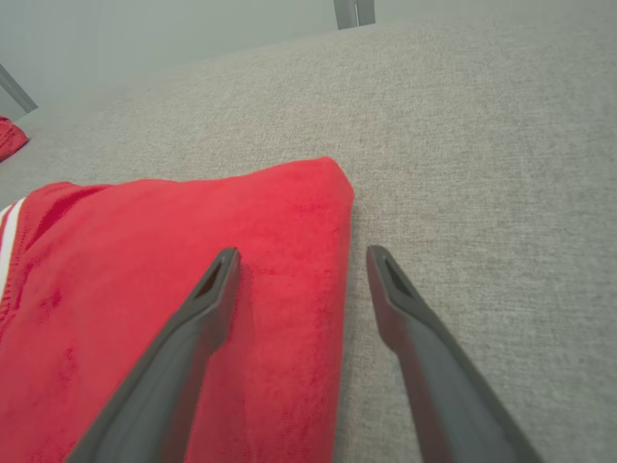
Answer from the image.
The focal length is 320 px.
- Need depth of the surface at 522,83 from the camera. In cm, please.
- 17.9 cm.
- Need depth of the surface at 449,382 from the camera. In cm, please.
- 6.5 cm.
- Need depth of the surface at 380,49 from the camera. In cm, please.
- 24.8 cm.
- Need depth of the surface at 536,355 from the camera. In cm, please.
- 10.3 cm.
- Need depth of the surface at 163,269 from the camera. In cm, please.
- 13.1 cm.
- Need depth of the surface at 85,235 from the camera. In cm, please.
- 15.1 cm.
